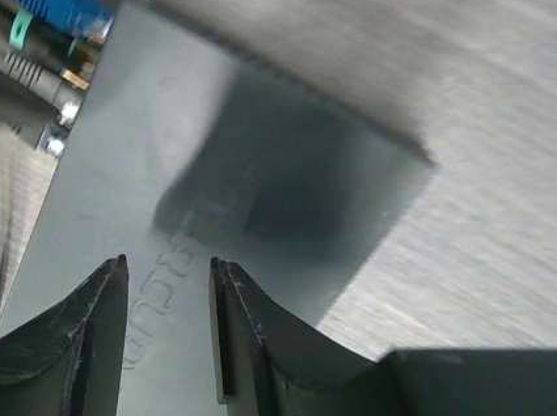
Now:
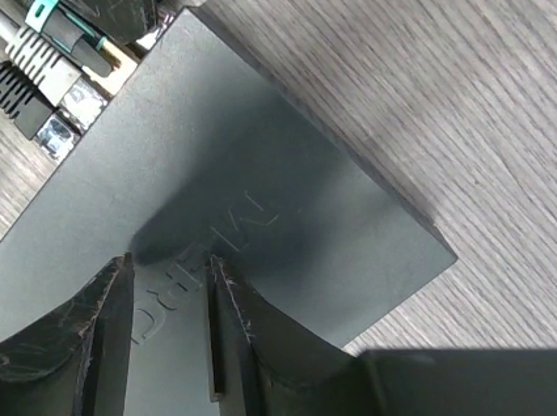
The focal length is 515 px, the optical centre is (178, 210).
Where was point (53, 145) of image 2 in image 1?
moved
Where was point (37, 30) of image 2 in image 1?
moved
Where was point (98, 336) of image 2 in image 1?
on the gripper
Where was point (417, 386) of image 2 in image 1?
on the gripper
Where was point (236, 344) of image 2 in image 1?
on the gripper
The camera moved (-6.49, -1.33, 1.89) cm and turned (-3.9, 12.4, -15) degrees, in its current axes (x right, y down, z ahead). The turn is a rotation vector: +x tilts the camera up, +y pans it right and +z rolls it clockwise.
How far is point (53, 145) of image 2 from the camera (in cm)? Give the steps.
In image 1: it moved, so can't triangulate
Estimated depth ≈ 15.5 cm
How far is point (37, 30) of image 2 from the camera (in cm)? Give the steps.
In image 1: it moved, so can't triangulate
Estimated depth ≈ 14.3 cm
